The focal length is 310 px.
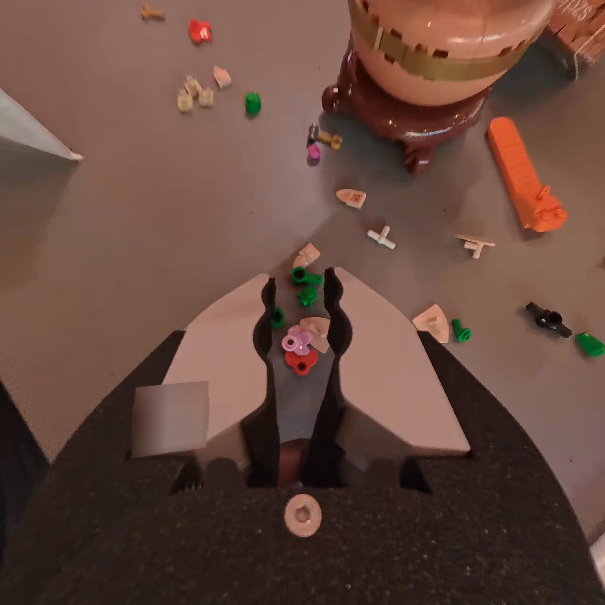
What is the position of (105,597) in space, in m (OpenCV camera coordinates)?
(-0.026, 0.039, 0.042)

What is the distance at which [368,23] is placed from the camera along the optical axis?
0.401 ft

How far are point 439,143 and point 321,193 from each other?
68mm

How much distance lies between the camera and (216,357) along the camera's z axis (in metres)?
0.084

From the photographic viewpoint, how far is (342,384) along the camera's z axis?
0.077 m

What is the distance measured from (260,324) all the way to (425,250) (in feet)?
0.367

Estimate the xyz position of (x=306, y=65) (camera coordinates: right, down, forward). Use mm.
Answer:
(2, -148, 192)

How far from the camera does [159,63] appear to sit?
18.9 centimetres

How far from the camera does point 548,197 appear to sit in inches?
6.47

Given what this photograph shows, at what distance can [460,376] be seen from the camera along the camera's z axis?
79 millimetres

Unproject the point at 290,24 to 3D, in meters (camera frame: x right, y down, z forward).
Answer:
(-0.008, -0.180, 0.199)

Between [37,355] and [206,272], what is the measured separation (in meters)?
0.088

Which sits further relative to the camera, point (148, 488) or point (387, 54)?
point (387, 54)

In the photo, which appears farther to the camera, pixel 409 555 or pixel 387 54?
pixel 387 54

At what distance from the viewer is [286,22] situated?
7.83 inches

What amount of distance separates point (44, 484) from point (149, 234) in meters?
0.132

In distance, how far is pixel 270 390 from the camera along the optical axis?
0.247 feet

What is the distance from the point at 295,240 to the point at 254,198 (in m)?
0.034

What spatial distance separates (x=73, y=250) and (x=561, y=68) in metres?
0.312

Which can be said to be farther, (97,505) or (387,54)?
(387,54)

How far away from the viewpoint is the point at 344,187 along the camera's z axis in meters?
0.174
